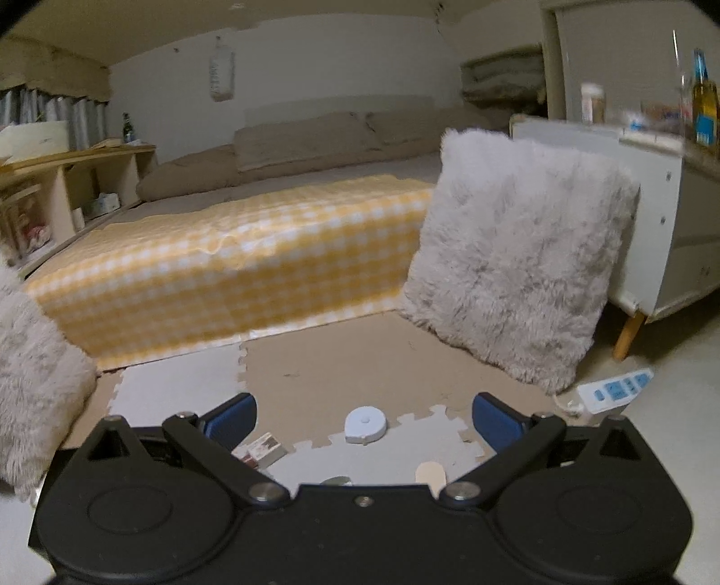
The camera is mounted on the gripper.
Check whether the width of the white round case is under 20 mm. Answer in JSON.
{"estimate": false}
